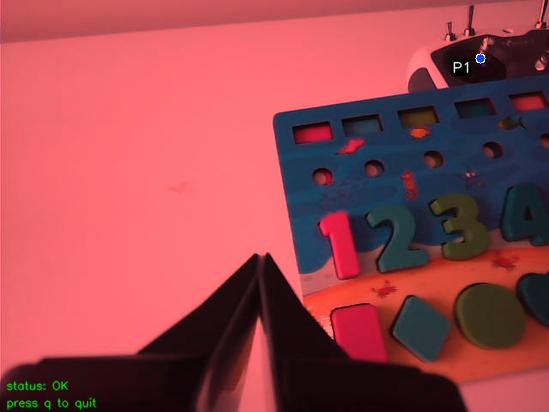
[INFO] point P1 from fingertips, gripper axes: 15.5 cm right, 4.5 cm up and 22.5 cm forward
